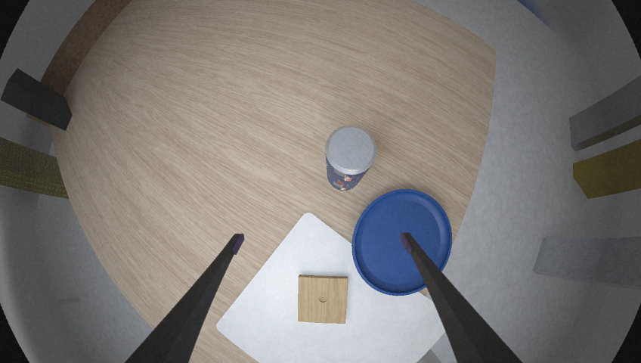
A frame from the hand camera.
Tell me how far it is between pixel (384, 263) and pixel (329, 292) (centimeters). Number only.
9.7
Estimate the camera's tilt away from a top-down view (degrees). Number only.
10
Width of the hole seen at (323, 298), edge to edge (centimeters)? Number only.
1.2
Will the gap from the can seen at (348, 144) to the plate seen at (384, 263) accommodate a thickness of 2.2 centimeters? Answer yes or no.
Yes.
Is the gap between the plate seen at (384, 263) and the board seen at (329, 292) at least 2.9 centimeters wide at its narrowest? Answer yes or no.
No.
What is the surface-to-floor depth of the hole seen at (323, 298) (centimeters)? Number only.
0.3
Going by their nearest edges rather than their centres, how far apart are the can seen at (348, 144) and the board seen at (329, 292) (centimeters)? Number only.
13.6
